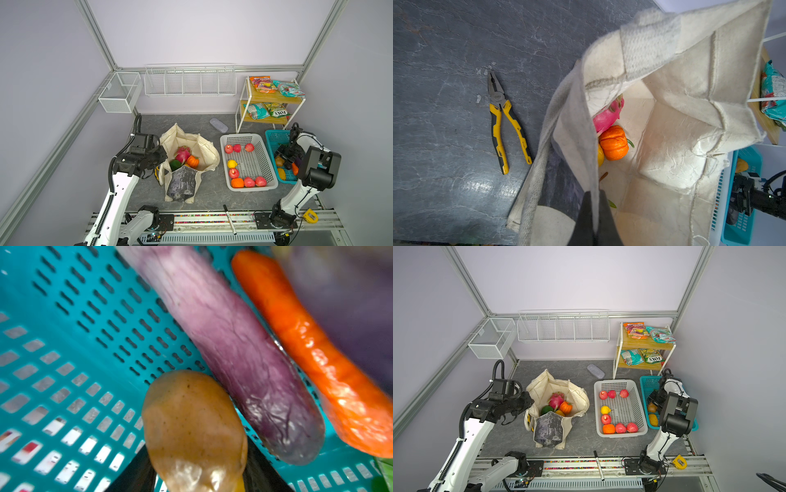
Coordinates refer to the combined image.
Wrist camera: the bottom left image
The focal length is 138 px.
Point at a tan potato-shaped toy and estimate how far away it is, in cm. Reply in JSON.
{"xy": [191, 416], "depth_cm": 7.0}
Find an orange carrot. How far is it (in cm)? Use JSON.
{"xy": [308, 342], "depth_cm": 6.4}
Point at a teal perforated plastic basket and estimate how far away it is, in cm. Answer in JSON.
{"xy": [63, 309], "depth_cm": 9.5}
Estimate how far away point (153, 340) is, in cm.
9.9
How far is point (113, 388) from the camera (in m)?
0.11
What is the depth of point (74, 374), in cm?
9.5
